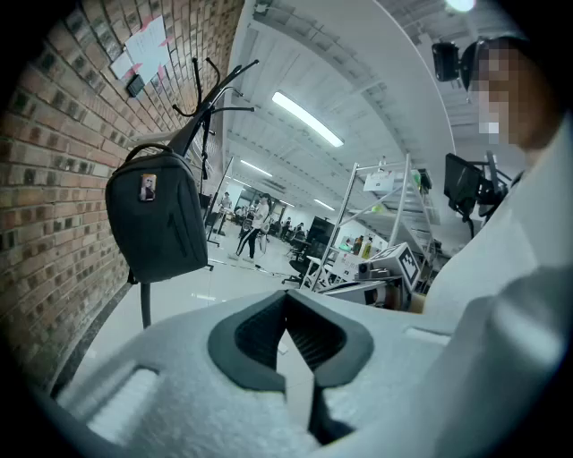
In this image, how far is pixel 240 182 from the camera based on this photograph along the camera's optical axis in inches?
163.56

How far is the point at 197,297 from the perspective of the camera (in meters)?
1.256

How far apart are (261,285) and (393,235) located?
1977 mm

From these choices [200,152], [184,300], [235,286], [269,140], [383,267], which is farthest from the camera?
[269,140]

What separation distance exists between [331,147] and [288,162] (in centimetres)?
163.4

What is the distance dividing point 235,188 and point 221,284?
10.779 feet

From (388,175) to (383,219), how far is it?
1.362 feet

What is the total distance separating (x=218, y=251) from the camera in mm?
2719

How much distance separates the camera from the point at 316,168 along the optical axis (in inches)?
142.49

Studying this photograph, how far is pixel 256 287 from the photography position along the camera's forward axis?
6.577ft

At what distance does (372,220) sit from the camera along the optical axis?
4.175 ft

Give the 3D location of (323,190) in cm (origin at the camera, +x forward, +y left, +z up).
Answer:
(441.8, -125.1, 123.7)

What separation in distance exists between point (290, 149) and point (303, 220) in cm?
235.2

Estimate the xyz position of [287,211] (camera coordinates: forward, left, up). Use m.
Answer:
(4.594, -0.035, 0.540)

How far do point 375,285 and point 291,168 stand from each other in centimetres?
421.4

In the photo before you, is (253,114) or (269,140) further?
(269,140)

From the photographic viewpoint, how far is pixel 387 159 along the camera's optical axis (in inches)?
80.18

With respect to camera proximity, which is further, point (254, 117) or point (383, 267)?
point (254, 117)

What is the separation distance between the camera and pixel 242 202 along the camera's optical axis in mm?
4243

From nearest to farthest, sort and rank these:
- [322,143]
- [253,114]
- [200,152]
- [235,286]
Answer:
[200,152], [235,286], [253,114], [322,143]

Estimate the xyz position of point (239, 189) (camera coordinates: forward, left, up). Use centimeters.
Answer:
(418.4, 154.1, 124.5)

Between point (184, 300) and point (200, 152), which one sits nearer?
point (200, 152)

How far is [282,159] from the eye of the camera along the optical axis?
3.810 meters
